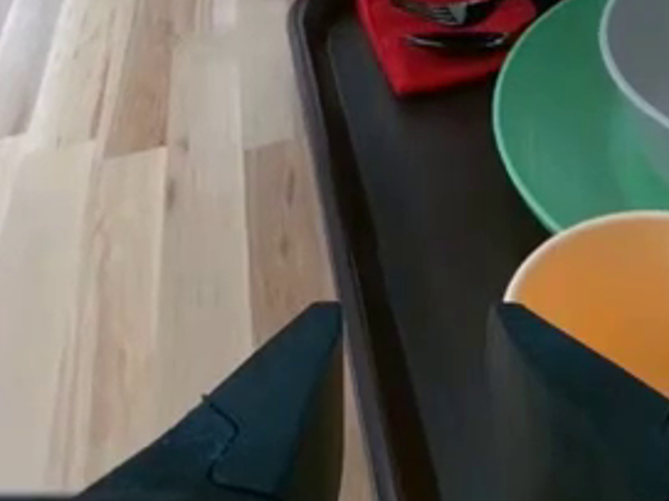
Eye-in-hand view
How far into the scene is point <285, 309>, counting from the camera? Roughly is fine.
36cm
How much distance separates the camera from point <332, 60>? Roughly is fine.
48cm
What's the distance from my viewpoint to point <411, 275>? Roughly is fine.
36cm
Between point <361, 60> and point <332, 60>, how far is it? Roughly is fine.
2cm
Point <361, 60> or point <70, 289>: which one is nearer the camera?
Point <70, 289>
